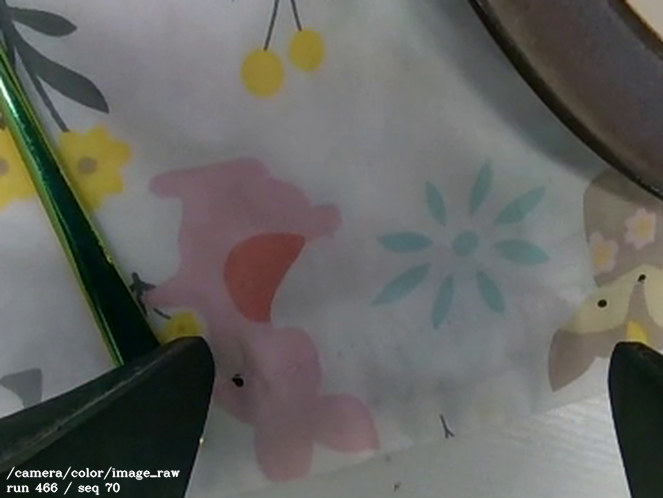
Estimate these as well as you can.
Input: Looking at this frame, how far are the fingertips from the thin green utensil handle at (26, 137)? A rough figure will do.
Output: 83 mm
